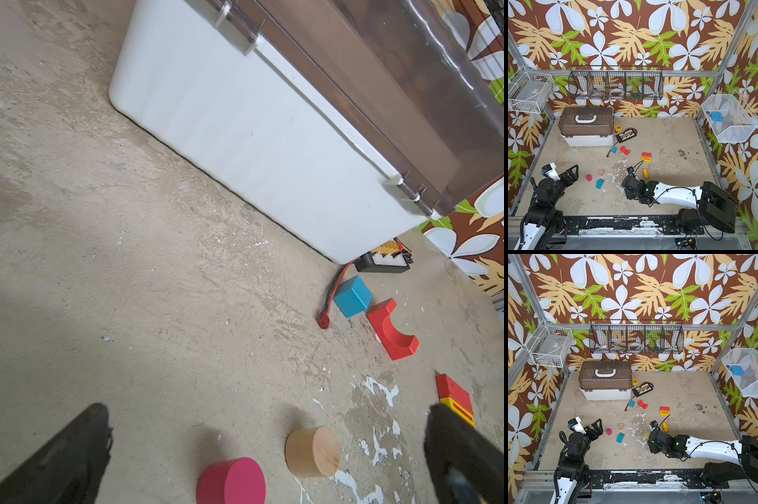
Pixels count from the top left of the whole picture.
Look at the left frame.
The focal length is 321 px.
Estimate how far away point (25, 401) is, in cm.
16.1
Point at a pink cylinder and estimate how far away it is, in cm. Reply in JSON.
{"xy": [232, 489], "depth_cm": 17.7}
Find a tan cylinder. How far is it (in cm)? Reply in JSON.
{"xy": [313, 451], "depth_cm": 22.5}
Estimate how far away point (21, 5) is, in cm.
27.5
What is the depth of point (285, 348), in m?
0.291
